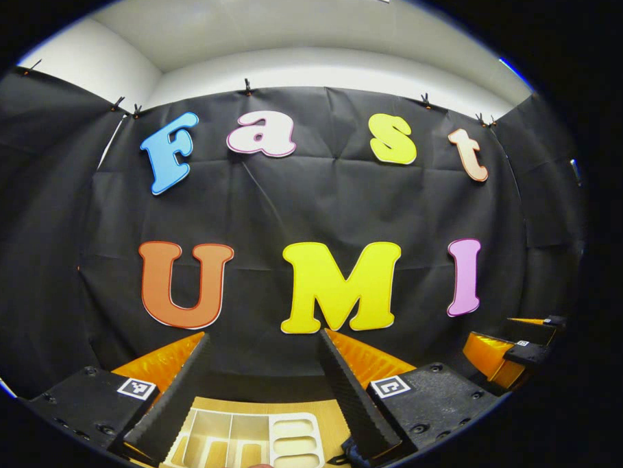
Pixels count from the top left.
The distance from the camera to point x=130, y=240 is 0.481 metres.
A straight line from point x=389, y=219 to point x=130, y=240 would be 0.775 metres long.
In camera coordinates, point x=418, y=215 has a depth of 0.612 metres.
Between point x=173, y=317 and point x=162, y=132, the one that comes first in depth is point x=173, y=317.
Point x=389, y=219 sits 0.604 metres from the camera.
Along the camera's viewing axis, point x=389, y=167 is 0.637 metres out.
